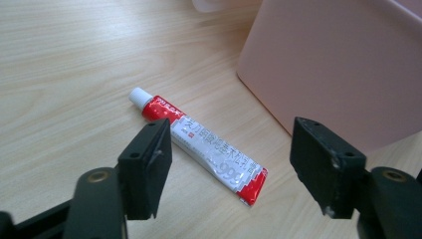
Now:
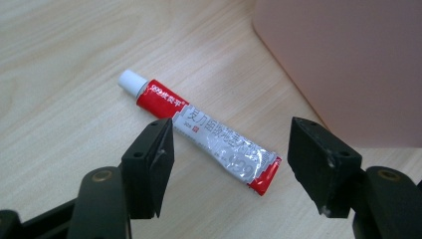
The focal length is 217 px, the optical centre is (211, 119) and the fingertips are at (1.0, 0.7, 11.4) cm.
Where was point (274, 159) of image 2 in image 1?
[260, 170]
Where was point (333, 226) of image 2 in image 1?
out of view
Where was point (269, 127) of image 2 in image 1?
[254, 148]
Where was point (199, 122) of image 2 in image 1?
[194, 129]
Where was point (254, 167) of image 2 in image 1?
[243, 175]
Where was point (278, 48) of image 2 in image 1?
[257, 86]
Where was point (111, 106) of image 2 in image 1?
[119, 117]
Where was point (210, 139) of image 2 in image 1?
[203, 145]
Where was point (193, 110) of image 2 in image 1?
[190, 119]
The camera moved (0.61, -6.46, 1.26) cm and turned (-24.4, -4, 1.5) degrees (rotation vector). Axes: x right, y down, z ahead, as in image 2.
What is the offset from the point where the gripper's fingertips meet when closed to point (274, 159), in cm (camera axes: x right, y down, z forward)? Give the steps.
Same point in image 1: (260, 170)
Lens distortion: small
Without the rotation = (260, 170) rotated by (24.4, 4, -1.5) degrees = (276, 75)
Parallax in y = 75 - 159 = -84 px
Pixels from centre = 75 - 119 = -44 px
Depth = (focal length * move down - pixels from centre * move ahead) / parallax = (217 * (-6.46) - (-44) * 1.26) / (-84) = (-1401.82 - (-55.44)) / (-84) = -1346.38 / (-84) = 16.0 cm
Right of the camera = (x - centre x) * depth / focal length = (274 - 211) * 16.0 / 217 = 4.6 cm
Down from the camera = (y - centre y) * depth / focal length = (159 - 119) * 16.0 / 217 = 2.9 cm
Offset = (right, down, depth) - fingertips = (4.6, 2.9, 16.0) - (1.0, 0.7, 11.4) = (3.6, 2.2, 4.6) cm
Between the fingers? no
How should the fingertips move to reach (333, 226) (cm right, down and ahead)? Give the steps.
Same point in image 1: out of view, so can't triangulate
Depth by eye: about 17.1 cm
Right of the camera: about 9.8 cm
Down from the camera: about 8.5 cm
Offset = (right, down, depth) - fingertips = (9.8, 8.5, 17.1) - (1.0, 0.7, 11.4) = (8.8, 7.8, 5.7) cm
Between the fingers? no
